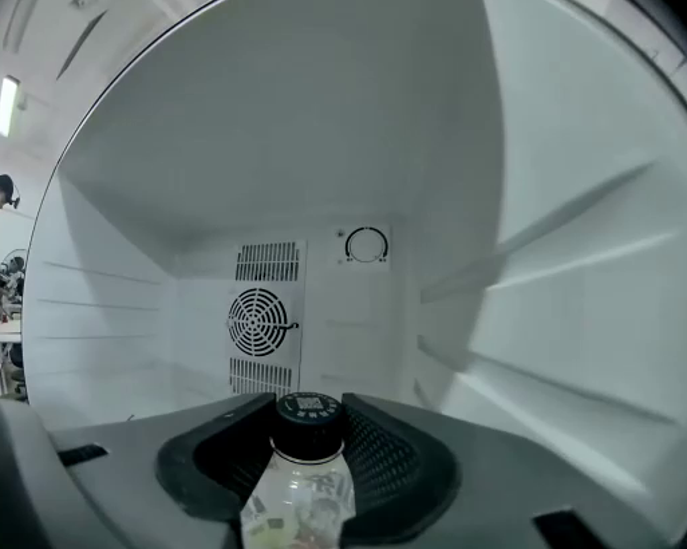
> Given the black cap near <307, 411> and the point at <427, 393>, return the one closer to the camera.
black cap near <307, 411>
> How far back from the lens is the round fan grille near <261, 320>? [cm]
22.0
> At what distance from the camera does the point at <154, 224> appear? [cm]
21.4
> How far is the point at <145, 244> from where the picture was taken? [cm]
20.7
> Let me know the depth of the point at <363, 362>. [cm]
20.3
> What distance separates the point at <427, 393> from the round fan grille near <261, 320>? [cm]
18.6
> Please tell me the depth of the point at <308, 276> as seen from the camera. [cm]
23.0
